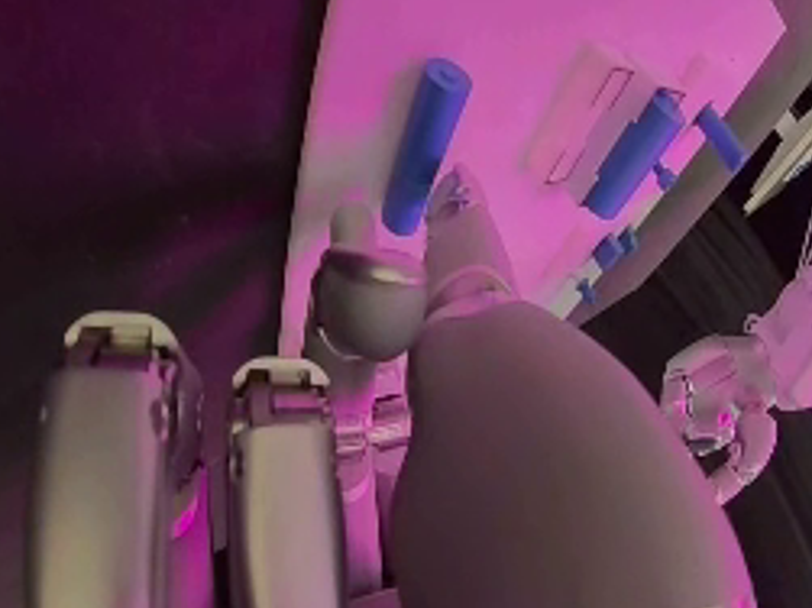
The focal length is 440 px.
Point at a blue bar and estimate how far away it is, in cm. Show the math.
Position in the image: (422, 140)
Opposite edges: (396, 229), (451, 64)
Size in the image = sqrt((451 - 396)^2 + (229 - 64)^2) = 174 px
True size: about 4.8 cm
Distance from the camera = focal length * true size / size in the image = 440 * 4.8 / 174 = 12.1 cm
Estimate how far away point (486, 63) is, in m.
0.13
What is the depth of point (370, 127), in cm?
12.3
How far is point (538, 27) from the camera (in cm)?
13.2
